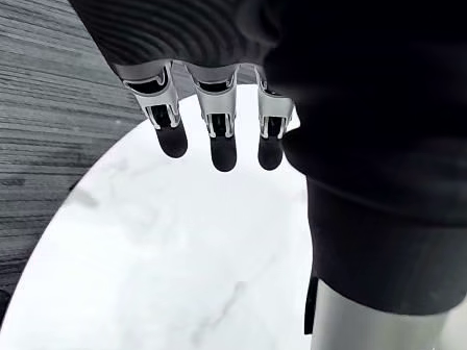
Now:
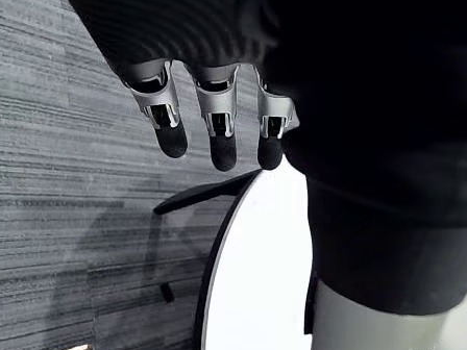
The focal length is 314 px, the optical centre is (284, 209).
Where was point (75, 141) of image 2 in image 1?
out of view
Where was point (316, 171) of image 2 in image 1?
on the gripper
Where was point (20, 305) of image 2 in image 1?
out of view
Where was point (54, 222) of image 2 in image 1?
out of view
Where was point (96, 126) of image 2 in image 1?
out of view
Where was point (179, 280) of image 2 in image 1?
hidden
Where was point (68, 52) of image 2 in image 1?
out of view
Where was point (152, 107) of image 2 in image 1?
on the gripper
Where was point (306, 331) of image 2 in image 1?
on the gripper
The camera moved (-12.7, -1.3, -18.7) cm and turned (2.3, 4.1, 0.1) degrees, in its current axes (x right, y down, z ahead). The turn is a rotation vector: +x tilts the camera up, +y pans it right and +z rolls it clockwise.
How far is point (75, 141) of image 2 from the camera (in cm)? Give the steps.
Same point in image 1: out of view, so can't triangulate
Depth ≈ 63.9 cm
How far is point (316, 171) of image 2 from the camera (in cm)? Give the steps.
Same point in image 1: it moves with the camera, so can't triangulate
Depth ≈ 6.1 cm
